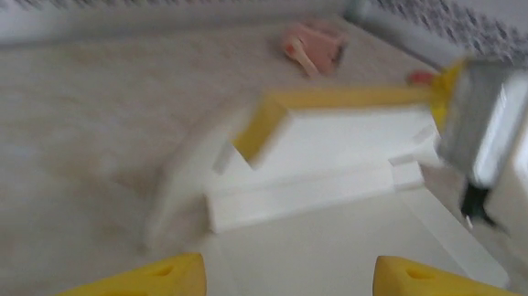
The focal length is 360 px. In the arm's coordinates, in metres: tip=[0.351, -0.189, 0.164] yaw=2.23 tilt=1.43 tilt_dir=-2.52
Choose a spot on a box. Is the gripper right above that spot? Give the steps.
Box: pixel (311, 222)
Spot straight below the gripper: below the image
Offset right in the image: about 0.055 m
Offset up in the image: about 0.156 m
Image right, in the arm's axes = (cos(yaw), sin(yaw)) = (cos(2.23), sin(2.23)) = (-0.612, 0.790)
Image up, in the arm's axes = (-sin(yaw), cos(yaw)) = (-0.790, -0.612)
Move = offset right * image right + offset up * image up = 0.055 * (-0.612, 0.790) + 0.156 * (-0.790, -0.612) = (-0.157, -0.052) m
New position = tip + move = (0.351, -0.189) + (-0.157, -0.052) = (0.194, -0.241) m
Distance to move = sqrt((-0.157)^2 + (-0.052)^2) = 0.165 m
Lined up (within 0.02 m)? 0.165 >= 0.02, so no
